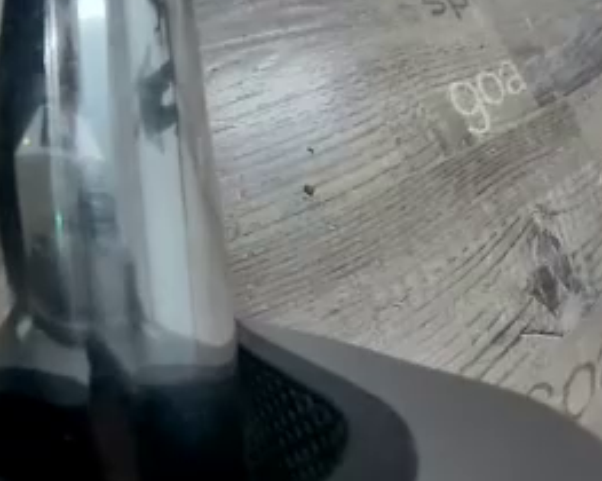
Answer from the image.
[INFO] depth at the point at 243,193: 12 centimeters
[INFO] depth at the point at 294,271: 12 centimeters
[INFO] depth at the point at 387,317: 13 centimeters
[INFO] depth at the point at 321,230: 12 centimeters
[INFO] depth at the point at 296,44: 13 centimeters
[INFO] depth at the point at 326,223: 12 centimeters
